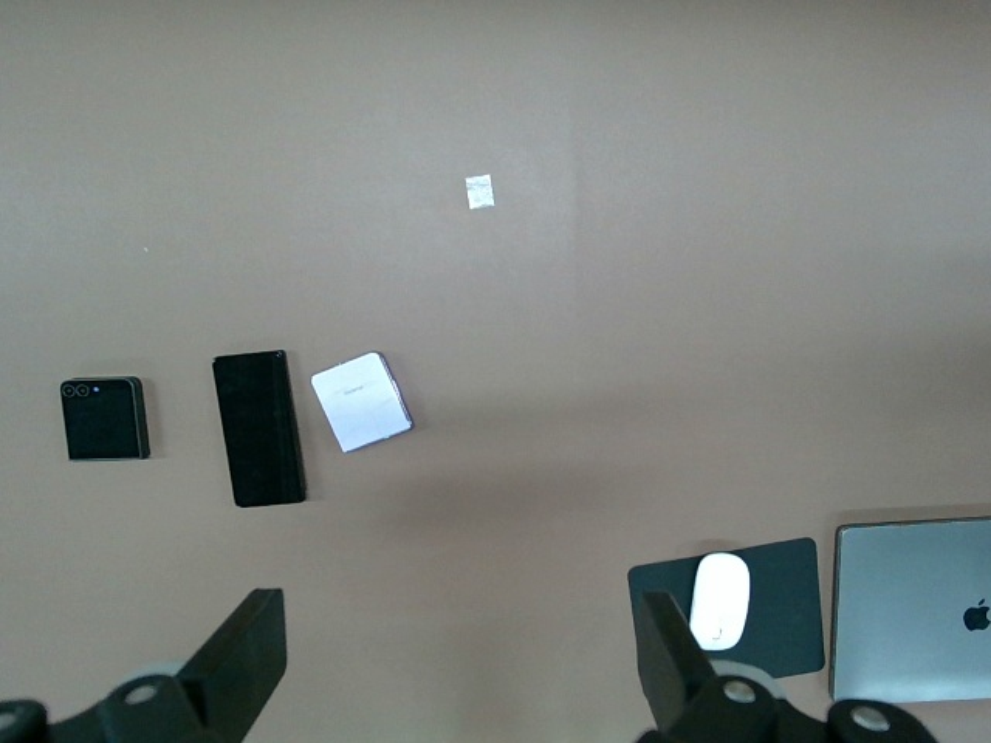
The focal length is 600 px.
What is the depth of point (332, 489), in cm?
62.2
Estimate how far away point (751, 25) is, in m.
0.555
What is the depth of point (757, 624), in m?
0.656
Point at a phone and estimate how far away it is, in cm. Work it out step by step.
Location: (253, 380)
Edge pixels: (248, 353), (271, 503)
Apparent span = √((271 - 248)² + (503 - 353)²) = 152 px
Real span ≈ 15.5 cm
Depth = focal length · real span / apparent span = 600 · 15.5 / 152 = 61.2 cm
